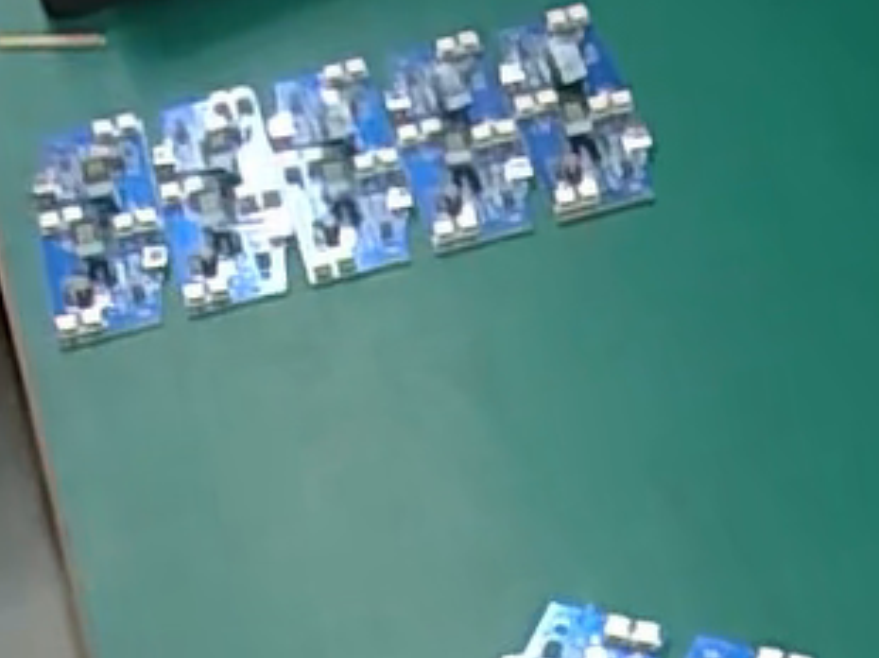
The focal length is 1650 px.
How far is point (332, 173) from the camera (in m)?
0.518
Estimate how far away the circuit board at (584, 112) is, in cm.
52.4
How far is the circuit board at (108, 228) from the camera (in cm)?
51.4
